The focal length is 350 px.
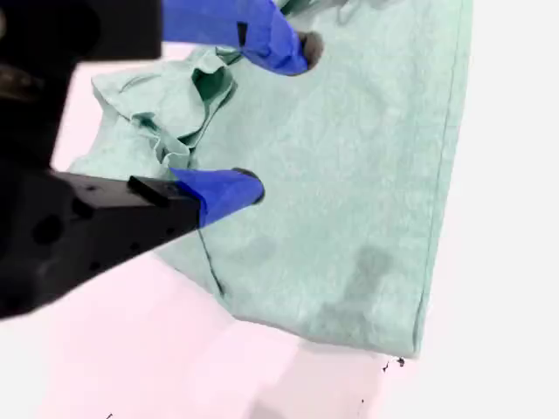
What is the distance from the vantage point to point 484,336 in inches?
4.74

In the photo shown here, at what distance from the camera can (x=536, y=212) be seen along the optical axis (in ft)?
0.39

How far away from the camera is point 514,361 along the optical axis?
4.49 inches

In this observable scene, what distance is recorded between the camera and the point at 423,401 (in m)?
0.12

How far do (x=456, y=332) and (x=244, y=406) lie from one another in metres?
0.10

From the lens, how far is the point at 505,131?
13.2 centimetres

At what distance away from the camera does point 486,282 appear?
0.405ft

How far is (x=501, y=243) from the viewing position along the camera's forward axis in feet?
0.41

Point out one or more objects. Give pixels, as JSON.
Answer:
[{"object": "t-shirt", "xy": [366, 175]}]

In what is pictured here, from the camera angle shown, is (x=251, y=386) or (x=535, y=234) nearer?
(x=535, y=234)

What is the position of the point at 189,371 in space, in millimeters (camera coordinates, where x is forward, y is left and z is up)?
(188, 51, -87)

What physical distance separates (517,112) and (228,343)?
0.17 meters

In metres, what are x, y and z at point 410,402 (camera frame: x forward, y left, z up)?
(0.127, -0.048, -0.070)

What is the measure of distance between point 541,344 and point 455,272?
33 mm

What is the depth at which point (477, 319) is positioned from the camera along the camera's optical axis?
123 millimetres

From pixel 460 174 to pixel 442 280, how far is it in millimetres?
42

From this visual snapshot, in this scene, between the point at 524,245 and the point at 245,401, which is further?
the point at 245,401
